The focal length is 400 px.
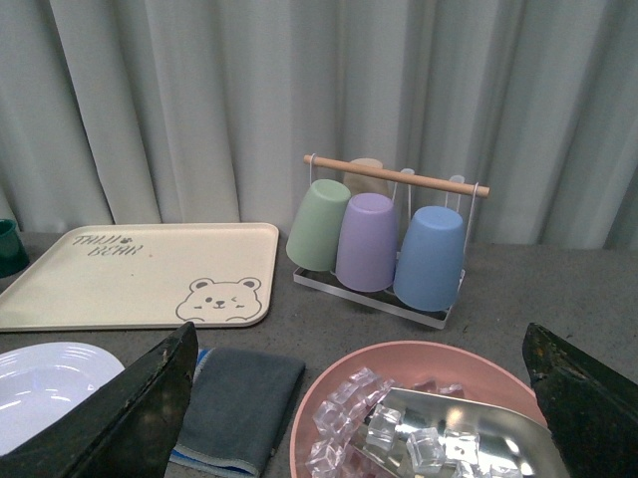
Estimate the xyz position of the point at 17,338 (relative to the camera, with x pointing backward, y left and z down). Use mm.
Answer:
(-508, 390, 122)

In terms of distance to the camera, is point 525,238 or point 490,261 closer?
point 490,261

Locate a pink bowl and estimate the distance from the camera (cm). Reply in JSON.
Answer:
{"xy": [333, 388], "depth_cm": 33.0}

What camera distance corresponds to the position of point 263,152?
65.6 centimetres

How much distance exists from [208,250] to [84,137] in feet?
0.883

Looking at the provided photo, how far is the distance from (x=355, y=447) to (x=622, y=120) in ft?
2.051

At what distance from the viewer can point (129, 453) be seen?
0.071m

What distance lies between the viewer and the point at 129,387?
74mm

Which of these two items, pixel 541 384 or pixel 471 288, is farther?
pixel 471 288

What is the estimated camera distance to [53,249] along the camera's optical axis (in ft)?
2.199

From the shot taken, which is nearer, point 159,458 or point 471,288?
point 159,458

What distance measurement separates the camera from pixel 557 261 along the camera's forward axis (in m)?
0.658

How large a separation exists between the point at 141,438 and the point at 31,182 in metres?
0.786

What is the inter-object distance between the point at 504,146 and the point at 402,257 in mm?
346

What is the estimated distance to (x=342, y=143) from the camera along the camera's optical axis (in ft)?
2.186

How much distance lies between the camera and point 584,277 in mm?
617

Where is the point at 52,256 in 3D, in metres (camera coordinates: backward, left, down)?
(-0.660, 0.448, 0.021)

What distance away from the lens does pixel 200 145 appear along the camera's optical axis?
635mm
